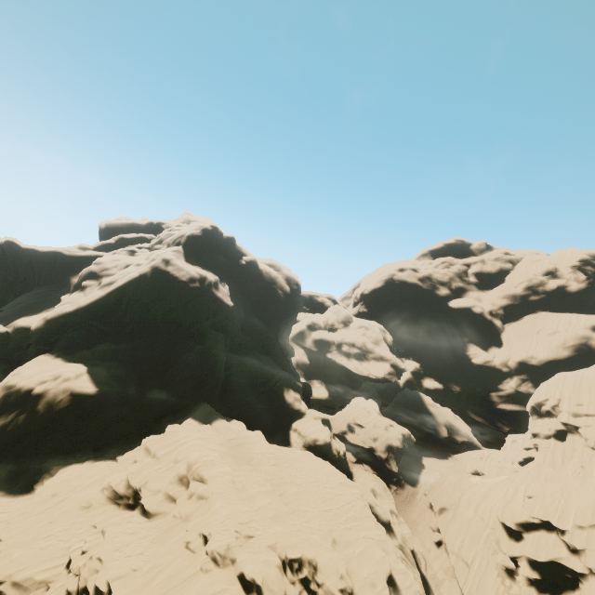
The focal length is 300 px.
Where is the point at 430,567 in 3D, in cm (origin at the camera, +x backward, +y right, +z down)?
(-3803, 1705, 3453)

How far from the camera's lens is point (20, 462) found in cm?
2594

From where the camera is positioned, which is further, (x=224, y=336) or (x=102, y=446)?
(x=224, y=336)

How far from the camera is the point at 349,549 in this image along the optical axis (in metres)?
24.1

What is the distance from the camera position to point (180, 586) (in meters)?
15.9

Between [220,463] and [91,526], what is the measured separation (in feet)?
30.7

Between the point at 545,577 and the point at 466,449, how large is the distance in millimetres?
42382

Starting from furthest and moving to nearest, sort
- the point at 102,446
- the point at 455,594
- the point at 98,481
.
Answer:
the point at 455,594 > the point at 102,446 > the point at 98,481

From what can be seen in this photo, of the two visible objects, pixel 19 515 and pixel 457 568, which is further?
pixel 457 568

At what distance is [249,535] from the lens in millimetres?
20047

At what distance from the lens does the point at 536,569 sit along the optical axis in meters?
32.1

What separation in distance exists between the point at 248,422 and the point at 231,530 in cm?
2483

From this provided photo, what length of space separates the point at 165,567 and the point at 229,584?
3858 millimetres

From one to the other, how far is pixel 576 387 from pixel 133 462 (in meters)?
64.8

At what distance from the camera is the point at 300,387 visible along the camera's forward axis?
5231 centimetres

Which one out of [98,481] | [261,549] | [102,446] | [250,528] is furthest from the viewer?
[102,446]

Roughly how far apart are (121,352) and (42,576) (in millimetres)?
24802

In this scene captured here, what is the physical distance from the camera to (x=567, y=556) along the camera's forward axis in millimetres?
30500

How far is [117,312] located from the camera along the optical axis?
41.5 m

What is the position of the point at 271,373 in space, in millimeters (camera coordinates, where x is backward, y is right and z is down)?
(-52031, -4634, 13252)

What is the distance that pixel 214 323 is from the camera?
4934 cm

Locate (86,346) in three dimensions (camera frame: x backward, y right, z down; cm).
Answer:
(-3722, -2634, 611)

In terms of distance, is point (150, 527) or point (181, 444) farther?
point (181, 444)
